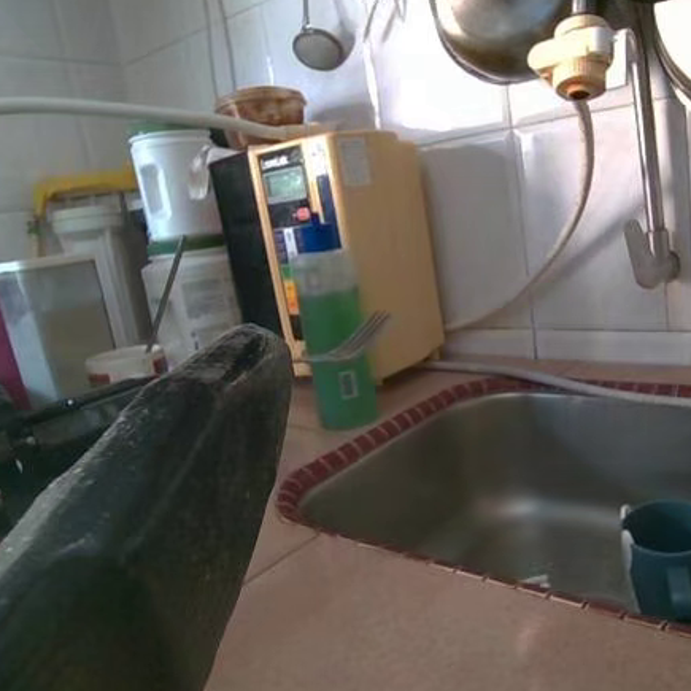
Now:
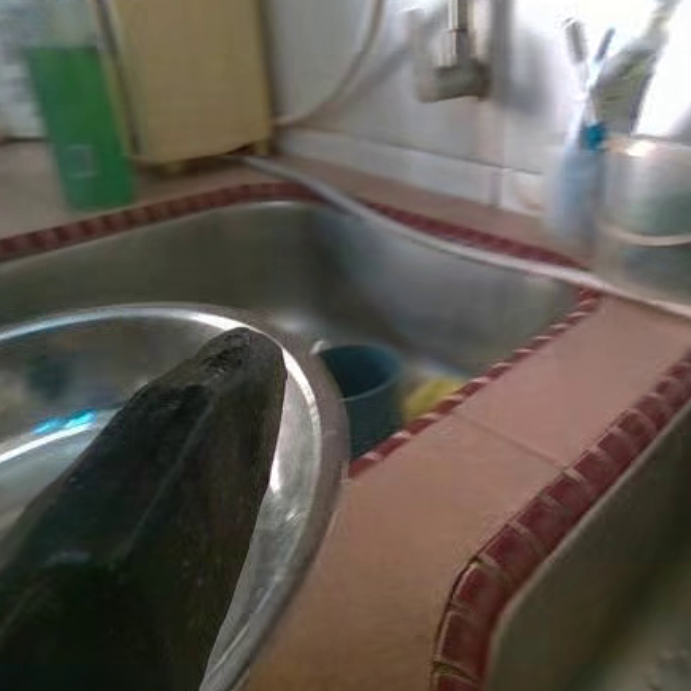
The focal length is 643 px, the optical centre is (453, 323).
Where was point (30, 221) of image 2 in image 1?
[311, 446]
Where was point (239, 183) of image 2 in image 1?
[452, 384]
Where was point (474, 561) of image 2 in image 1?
out of view
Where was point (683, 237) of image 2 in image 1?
out of view
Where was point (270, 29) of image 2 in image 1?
[437, 253]
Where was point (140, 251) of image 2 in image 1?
[400, 458]
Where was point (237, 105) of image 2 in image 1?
[425, 319]
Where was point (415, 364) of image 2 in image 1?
hidden
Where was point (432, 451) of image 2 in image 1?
out of view
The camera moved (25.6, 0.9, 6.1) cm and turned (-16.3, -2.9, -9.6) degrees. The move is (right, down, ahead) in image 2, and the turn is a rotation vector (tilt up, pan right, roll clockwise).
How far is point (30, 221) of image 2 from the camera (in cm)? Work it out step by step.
Match in image 1: (311, 446)
Lens distortion: small
Corrected for the turn = (311, 446) rotated by (16.3, 2.9, 9.6) degrees = (343, 240)
Parallax in x = 343 - 30 = 313 px
Pixels from centre = 343 - 453 = -110 px
Depth = (focal length * move right - pixels from centre * move ahead) / parallax = (643 * 25.6 - (-110) * 6.1) / 313 = (16460.8 - (-671)) / 313 = 17131.8 / 313 = 54.7 cm
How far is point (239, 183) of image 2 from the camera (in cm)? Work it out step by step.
Match in image 1: (452, 384)
Lens distortion: small
Corrected for the turn = (452, 384) rotated by (16.3, 2.9, 9.6) degrees = (490, 202)
Parallax in x = 490 - 239 = 251 px
Pixels from centre = 490 - 453 = 37 px
Depth = (focal length * move right - pixels from centre * move ahead) / parallax = (643 * 25.6 - 37 * 6.1) / 251 = (16460.8 - 225.7) / 251 = 16235.1 / 251 = 64.7 cm
